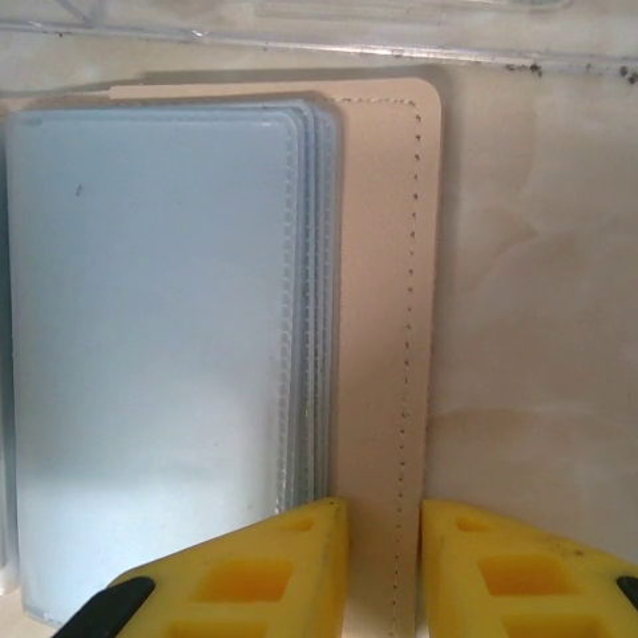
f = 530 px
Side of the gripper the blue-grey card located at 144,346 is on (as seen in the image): left
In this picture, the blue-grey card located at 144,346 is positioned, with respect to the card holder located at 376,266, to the left.
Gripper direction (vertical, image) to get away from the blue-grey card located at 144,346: down.
